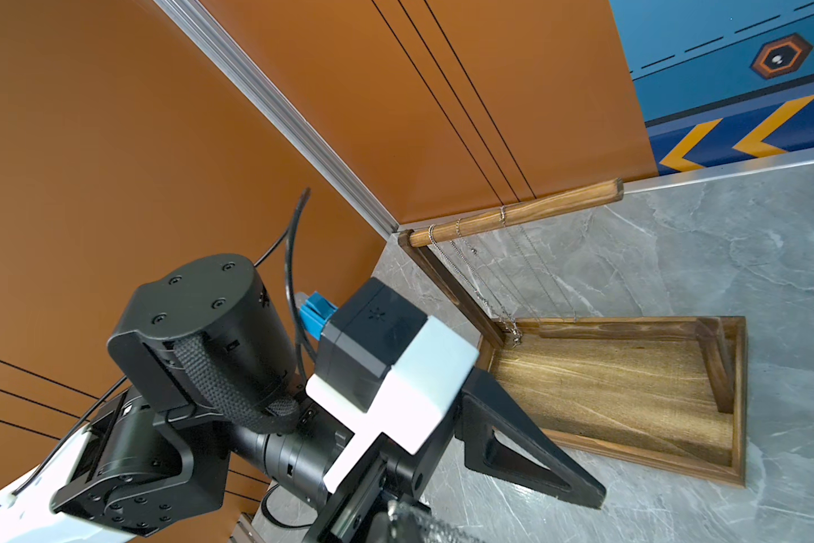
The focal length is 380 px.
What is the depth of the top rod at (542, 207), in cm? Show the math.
Actual span ≈ 22.0 cm
Endpoints: (408, 240), (622, 189)
Apparent span = √((622 - 408)² + (240 - 189)²) = 220 px
Distance = focal length × actual span / apparent span = 380 × 22.0 / 220 = 38.0 cm
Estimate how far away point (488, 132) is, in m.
0.669
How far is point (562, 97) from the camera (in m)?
0.557
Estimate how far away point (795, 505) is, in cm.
32.2
